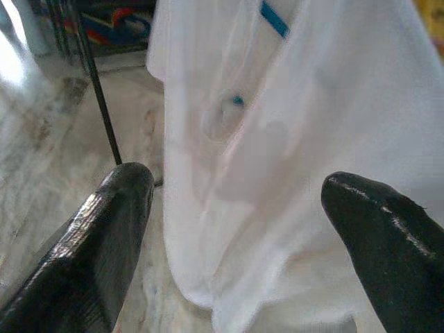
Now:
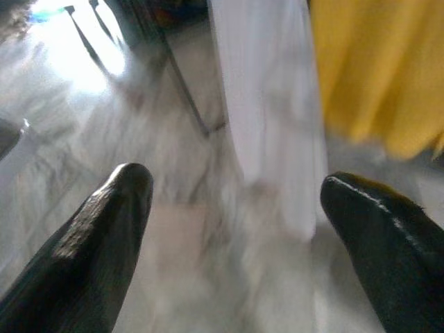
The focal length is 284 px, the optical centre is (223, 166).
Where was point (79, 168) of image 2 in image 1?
out of view
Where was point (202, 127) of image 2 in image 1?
hidden
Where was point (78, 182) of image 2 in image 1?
out of view
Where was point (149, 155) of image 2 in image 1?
[47, 215]
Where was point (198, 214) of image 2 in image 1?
hidden
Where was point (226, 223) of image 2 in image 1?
[147, 323]
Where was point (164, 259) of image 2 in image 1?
out of view
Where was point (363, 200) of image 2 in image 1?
on the gripper
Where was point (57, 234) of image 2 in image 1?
on the gripper
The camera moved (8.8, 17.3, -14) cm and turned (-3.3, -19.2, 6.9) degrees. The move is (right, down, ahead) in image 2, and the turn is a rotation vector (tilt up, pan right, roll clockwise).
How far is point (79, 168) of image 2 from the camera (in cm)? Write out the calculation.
Same point in image 1: out of view, so can't triangulate
Depth ≈ 108.9 cm
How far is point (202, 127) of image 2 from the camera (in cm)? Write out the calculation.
Same point in image 1: hidden, so can't triangulate
Depth ≈ 107.6 cm
